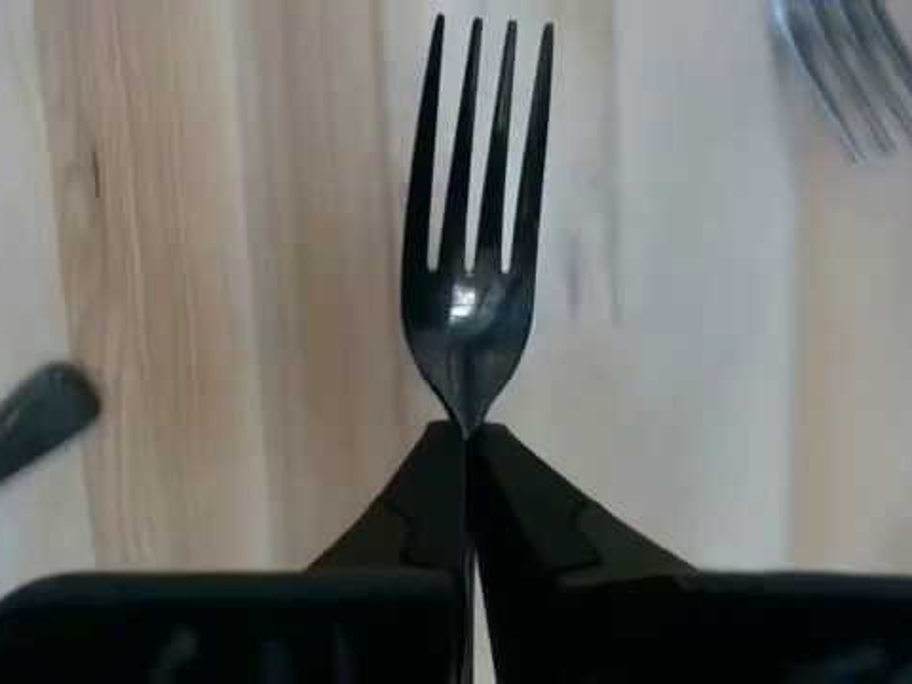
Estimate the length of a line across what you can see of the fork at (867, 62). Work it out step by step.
Physical size ≈ 2.3 cm
Endpoints: (816, 90), (903, 44)
Size in pixels = √((903 − 816)² + (90 − 44)²) = 98 px
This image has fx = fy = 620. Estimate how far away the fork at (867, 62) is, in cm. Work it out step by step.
Depth = focal length × physical size ÷ size in pixels = 620 × 2.3 ÷ 98 = 14.6 cm
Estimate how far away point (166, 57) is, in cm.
13.4
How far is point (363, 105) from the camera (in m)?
0.138
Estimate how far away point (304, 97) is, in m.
0.137
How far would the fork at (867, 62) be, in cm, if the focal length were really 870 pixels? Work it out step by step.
Depth = focal length × physical size ÷ size in pixels = 870 × 2.3 ÷ 98 = 20.4 cm
